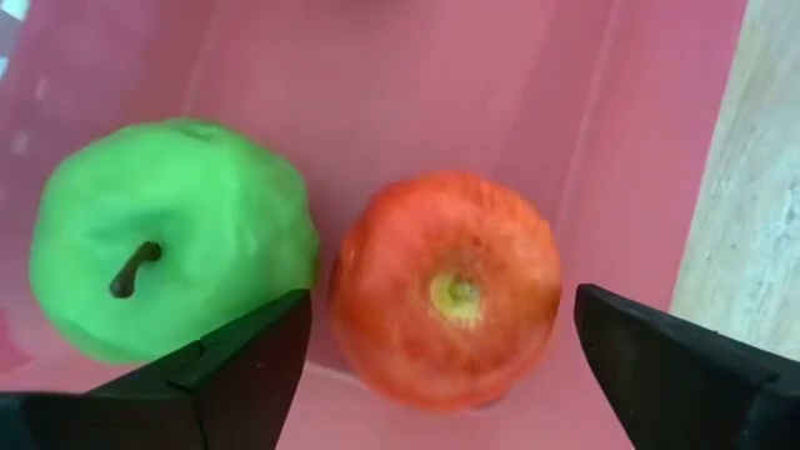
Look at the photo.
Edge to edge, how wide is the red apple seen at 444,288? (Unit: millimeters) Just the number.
60
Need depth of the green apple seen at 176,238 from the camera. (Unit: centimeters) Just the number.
9.6
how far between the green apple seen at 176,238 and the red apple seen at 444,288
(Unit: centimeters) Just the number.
6.5
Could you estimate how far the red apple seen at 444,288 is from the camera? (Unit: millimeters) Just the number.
100
